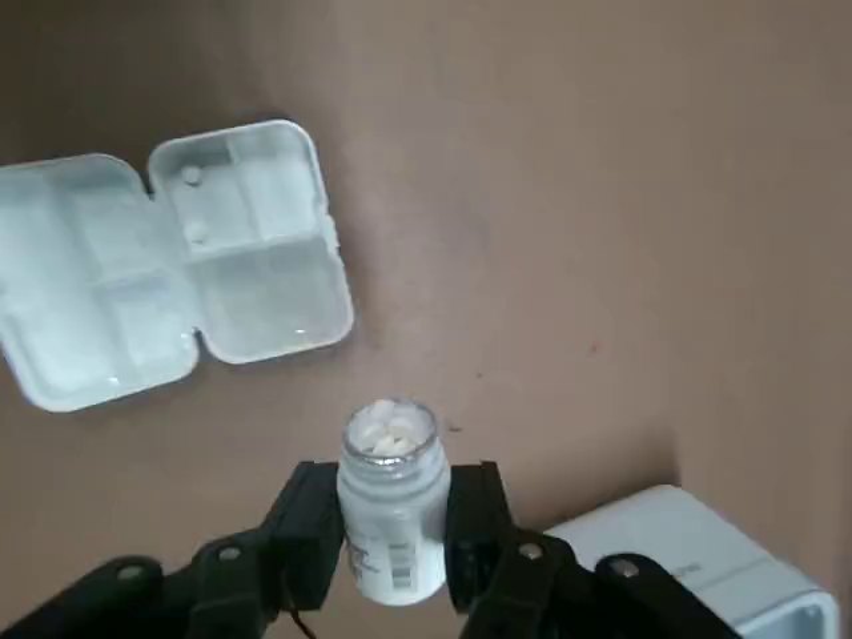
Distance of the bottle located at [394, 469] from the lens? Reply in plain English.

From the viewpoint of this photo, the bottle located at [394, 469] is 11.4 cm away.

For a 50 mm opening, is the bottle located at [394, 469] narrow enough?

yes

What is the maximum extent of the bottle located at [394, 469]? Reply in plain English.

Tip to tip, the bottle located at [394, 469] measures about 5.3 cm.

